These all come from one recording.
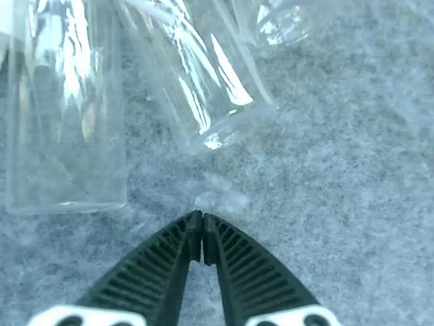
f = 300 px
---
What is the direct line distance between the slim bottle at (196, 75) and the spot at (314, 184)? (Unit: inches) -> 2.9
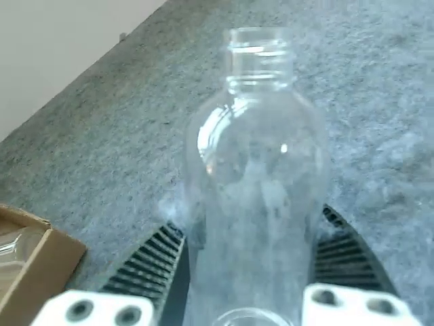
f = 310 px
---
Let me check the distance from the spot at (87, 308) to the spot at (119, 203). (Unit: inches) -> 7.9
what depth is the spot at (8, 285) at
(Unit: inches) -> 9.9
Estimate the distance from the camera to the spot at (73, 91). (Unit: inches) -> 16.0
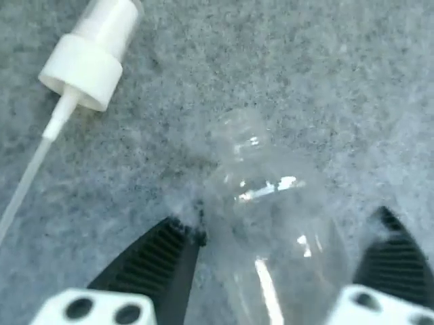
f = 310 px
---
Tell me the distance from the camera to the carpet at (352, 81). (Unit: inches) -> 4.9
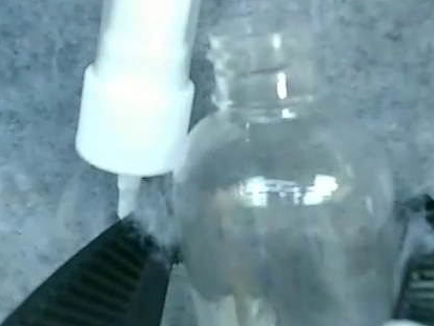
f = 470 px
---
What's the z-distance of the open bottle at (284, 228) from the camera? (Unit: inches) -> 4.1
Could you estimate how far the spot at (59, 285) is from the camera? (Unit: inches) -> 3.9
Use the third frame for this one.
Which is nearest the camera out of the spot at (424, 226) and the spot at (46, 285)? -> spot at (46, 285)
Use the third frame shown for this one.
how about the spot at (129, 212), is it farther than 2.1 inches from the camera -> yes
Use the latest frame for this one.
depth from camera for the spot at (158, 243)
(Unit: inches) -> 4.5
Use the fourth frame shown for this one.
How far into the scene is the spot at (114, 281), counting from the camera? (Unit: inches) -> 4.1
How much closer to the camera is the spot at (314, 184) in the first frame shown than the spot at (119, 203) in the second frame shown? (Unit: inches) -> 5.3
